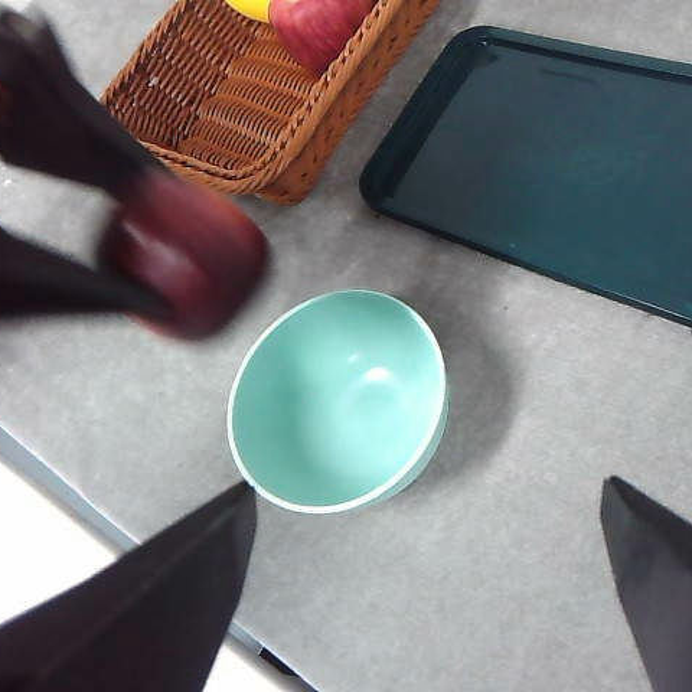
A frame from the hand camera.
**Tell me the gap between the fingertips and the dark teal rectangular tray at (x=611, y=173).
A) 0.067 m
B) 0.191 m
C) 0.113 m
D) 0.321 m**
D

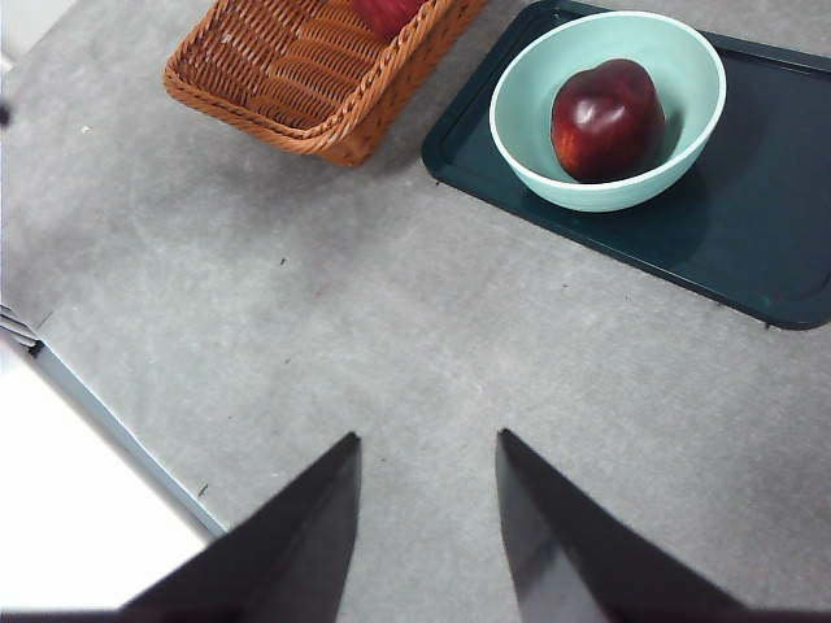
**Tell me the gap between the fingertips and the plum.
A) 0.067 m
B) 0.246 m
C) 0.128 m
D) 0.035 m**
B

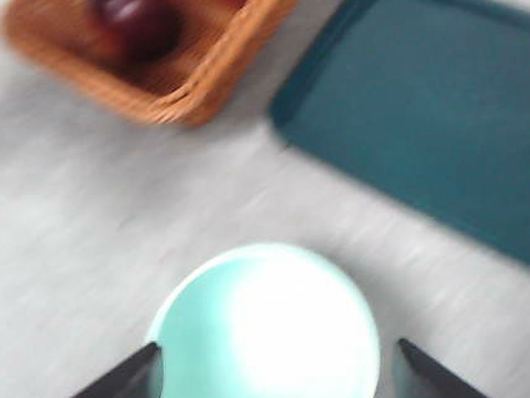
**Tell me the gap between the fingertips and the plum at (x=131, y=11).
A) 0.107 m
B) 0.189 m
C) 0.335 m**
C

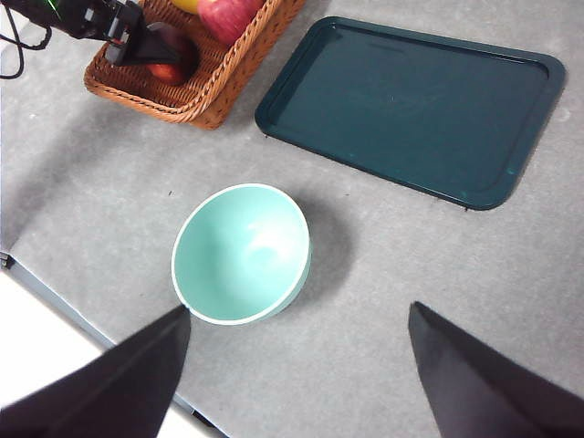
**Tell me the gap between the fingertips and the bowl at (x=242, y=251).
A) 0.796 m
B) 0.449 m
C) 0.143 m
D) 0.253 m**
D

